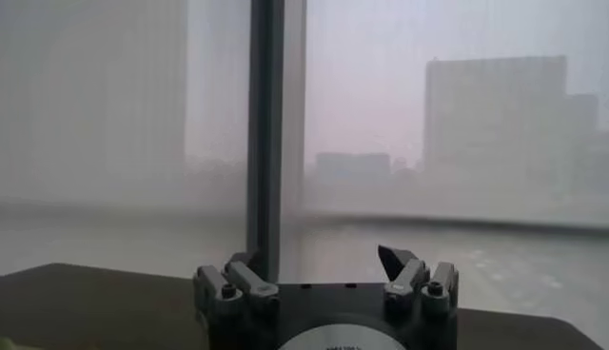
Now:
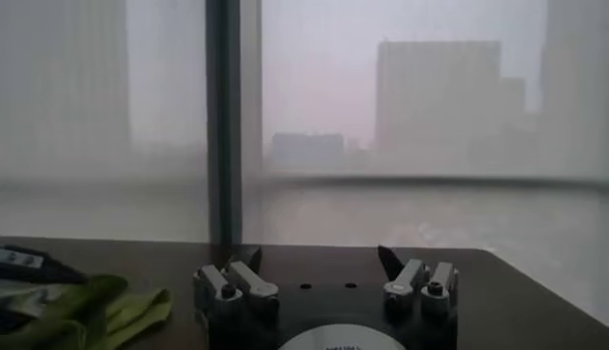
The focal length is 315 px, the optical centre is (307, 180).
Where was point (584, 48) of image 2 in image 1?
out of view
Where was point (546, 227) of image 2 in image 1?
out of view
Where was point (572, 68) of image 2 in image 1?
out of view
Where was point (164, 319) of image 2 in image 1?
out of view
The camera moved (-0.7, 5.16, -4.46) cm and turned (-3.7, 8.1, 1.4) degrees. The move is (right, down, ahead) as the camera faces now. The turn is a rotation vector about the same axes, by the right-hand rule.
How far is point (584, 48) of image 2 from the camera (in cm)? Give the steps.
Match in image 1: out of view, so can't triangulate
Depth by eye ≈ 83.8 cm
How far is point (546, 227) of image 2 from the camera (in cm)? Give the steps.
Match in image 1: out of view, so can't triangulate
Depth by eye ≈ 88.0 cm
